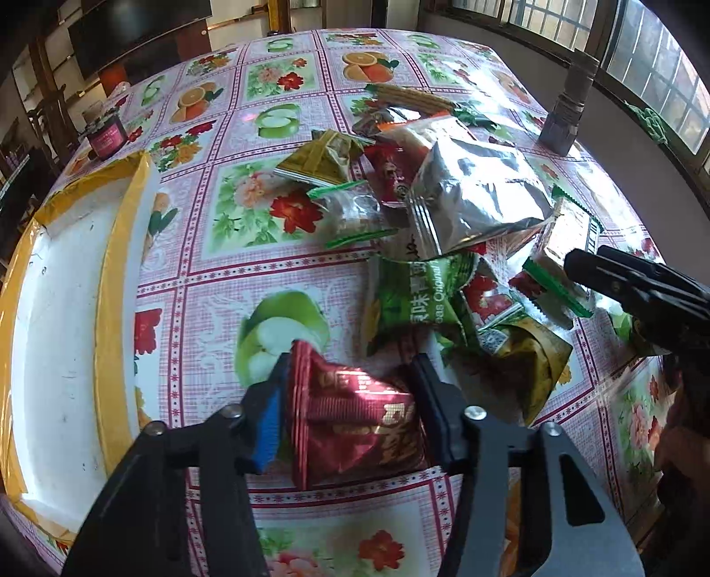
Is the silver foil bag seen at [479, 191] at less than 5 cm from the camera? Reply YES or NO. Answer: NO
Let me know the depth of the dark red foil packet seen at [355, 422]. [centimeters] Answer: 8.9 cm
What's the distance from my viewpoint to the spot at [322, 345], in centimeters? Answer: 13.1 cm
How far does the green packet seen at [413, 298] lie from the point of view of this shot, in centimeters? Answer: 11.3 cm
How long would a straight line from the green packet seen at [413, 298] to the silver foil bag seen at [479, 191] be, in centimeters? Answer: 6.8 cm
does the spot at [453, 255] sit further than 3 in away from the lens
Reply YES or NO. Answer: YES
